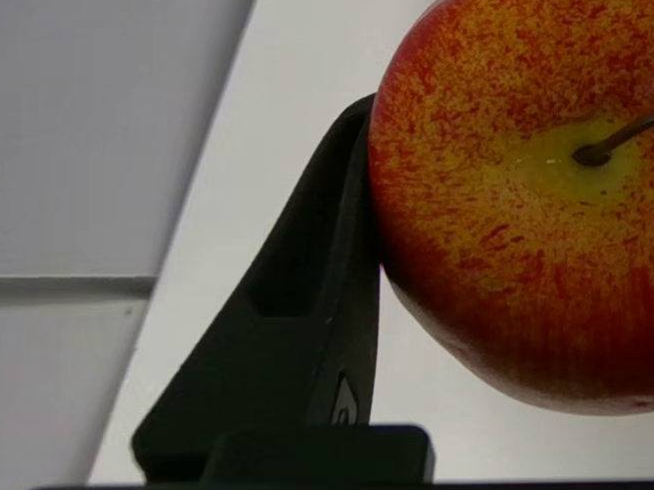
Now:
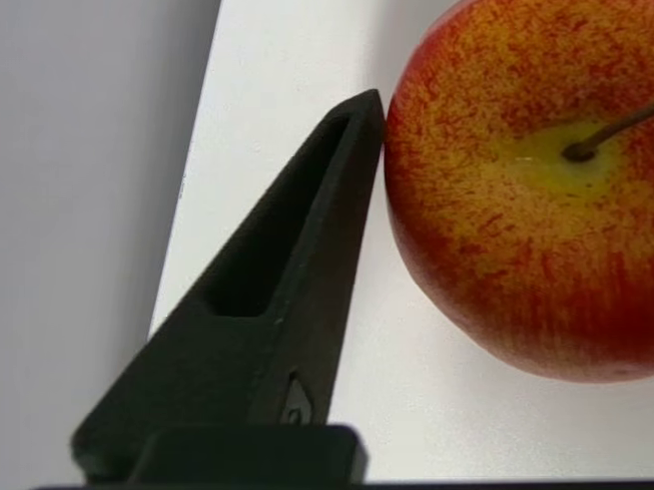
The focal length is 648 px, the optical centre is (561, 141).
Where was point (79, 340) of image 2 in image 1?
[182, 57]
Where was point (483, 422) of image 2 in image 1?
hidden
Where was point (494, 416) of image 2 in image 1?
hidden
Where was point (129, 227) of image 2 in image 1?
out of view
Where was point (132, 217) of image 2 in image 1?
out of view
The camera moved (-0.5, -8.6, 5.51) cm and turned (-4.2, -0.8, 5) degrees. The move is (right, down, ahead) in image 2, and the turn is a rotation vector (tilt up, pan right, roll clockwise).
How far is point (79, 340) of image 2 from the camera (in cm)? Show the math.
Same point in image 1: (182, 57)
Lens distortion: too large to triangulate
Depth ≈ 16.8 cm
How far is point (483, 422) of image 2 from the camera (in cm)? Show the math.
Same point in image 1: hidden, so can't triangulate
Depth ≈ 16.5 cm
